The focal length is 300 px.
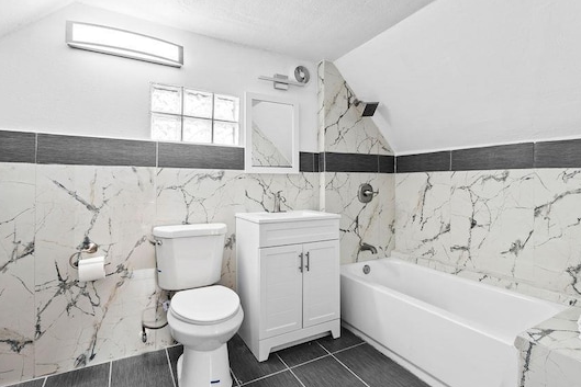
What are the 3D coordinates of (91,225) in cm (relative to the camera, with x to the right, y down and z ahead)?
(-125, 20, 202)

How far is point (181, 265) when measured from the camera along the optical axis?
2.05m

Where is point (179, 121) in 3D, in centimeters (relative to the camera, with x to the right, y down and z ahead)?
(-80, -53, 226)

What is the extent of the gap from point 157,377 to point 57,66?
6.48ft

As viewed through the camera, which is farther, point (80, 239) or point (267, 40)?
point (267, 40)

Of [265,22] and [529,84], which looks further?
[265,22]

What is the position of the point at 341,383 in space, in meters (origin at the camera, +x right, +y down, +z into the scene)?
(0.30, 1.11, 1.78)

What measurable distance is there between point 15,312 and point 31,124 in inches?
43.1

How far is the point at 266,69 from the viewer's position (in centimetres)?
254

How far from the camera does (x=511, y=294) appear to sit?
76.0 inches

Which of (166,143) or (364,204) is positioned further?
(364,204)

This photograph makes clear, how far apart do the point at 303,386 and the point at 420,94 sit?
2.20m

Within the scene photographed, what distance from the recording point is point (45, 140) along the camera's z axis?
6.28 ft

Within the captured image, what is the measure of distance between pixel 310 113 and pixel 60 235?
201 cm

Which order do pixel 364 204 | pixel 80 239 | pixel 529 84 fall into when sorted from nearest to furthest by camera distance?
pixel 529 84
pixel 80 239
pixel 364 204

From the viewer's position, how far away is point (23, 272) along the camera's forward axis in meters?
1.89

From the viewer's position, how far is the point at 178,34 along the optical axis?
2.22 m

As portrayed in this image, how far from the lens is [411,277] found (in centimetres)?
265

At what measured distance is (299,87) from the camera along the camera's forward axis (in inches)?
106

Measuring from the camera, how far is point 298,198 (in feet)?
8.80

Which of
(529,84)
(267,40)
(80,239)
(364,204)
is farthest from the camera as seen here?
(364,204)

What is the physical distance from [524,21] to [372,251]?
6.76ft

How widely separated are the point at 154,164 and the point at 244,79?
0.97 metres
